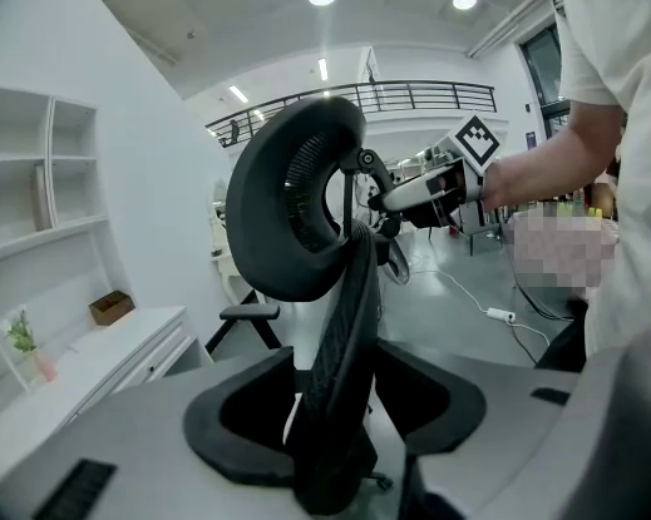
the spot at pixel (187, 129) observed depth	144 cm
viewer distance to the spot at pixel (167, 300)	118 cm
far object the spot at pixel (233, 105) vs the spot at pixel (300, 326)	the spot at pixel (233, 105)
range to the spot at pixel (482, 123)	17 cm
